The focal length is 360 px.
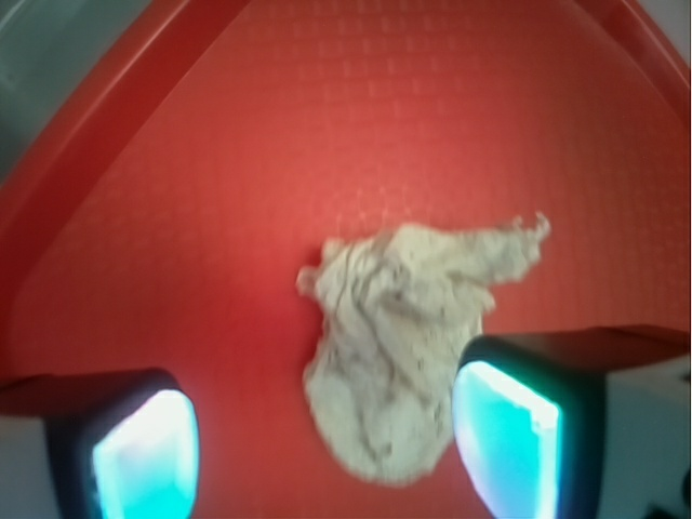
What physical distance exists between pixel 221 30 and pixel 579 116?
0.14 meters

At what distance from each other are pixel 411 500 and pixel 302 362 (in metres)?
0.07

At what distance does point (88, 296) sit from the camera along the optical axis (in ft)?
0.39

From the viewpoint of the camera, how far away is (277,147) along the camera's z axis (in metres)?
0.12

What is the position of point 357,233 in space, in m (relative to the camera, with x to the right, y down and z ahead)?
(0.010, -0.011, 0.126)

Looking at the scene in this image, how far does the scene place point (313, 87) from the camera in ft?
0.40

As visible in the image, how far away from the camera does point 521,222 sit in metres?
0.13

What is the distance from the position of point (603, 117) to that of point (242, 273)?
153 mm

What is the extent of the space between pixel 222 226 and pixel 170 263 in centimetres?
2.1

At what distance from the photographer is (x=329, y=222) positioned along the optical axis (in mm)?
124

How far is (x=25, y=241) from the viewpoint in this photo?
11.0 cm

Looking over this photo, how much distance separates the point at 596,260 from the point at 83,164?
187 mm

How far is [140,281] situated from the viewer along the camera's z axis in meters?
0.12

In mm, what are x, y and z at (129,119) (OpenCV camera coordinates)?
(-66, -48, 114)

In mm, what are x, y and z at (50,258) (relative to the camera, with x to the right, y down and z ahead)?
(-96, -2, 117)

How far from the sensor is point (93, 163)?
0.11 m

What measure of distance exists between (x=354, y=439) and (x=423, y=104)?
11.7 cm

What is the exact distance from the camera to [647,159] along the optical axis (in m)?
0.14
